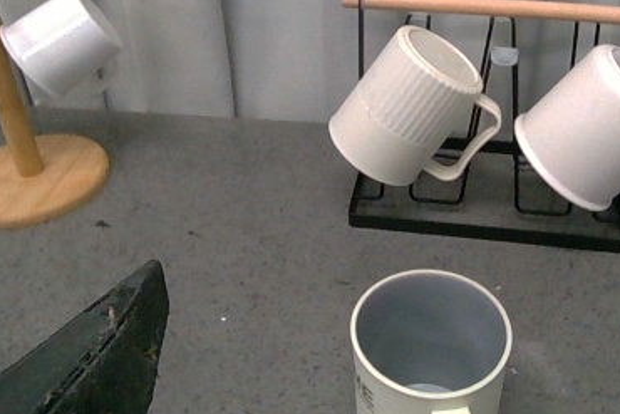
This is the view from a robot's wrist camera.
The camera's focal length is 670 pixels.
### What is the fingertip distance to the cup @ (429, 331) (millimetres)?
307 millimetres

